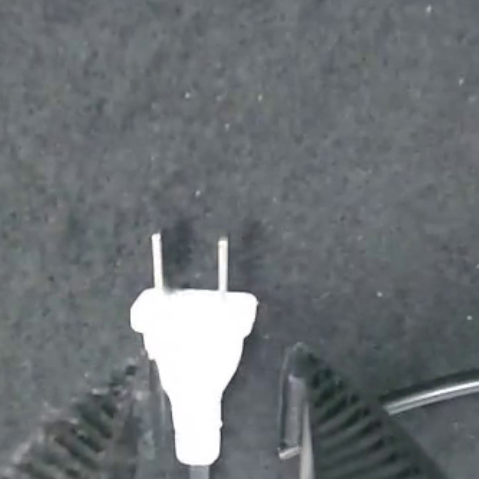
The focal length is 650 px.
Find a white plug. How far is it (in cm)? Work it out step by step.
Position in the image: (194, 330)
Opposite edges: (142, 334), (238, 360)
Apparent size = sqrt((238 - 142)^2 + (360 - 334)^2) = 99 px
Physical size: about 1.9 cm
Distance from the camera = focal length * physical size / apparent size = 650 * 1.9 / 99 = 12.5 cm
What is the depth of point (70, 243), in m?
0.13
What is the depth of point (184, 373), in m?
0.12
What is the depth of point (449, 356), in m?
0.14
